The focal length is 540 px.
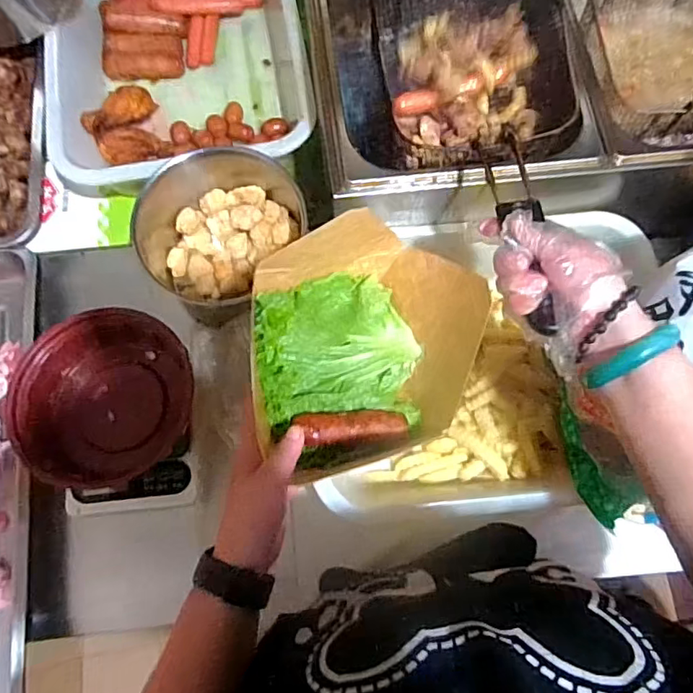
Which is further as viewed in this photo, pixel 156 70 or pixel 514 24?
pixel 156 70

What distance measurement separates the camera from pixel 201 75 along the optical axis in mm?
738

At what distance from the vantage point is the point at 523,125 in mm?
591

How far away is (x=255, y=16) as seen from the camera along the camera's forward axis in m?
0.760

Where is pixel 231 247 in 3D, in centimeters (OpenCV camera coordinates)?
(-13.5, -11.5, 63.4)

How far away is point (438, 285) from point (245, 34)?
52.6 centimetres

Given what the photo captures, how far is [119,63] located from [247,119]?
0.176 metres

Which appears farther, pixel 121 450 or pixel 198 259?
pixel 198 259

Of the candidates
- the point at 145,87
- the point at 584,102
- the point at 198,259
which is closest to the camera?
the point at 584,102

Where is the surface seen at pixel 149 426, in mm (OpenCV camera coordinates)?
(-207, 85, 569)

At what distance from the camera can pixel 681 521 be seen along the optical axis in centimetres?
33.4

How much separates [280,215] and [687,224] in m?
0.463

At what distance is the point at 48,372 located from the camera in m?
0.544

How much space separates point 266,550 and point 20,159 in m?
0.572

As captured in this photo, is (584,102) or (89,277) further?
(89,277)

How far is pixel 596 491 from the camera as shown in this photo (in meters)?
0.470

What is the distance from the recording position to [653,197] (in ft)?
1.978

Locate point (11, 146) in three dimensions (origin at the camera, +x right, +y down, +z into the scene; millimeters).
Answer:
(-407, -243, 665)

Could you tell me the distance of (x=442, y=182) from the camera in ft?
1.714

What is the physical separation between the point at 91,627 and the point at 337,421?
1.181 feet

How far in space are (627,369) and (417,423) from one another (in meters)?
0.184

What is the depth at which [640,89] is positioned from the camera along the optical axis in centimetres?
65.5

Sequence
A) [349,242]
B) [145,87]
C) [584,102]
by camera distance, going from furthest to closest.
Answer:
[145,87] → [584,102] → [349,242]
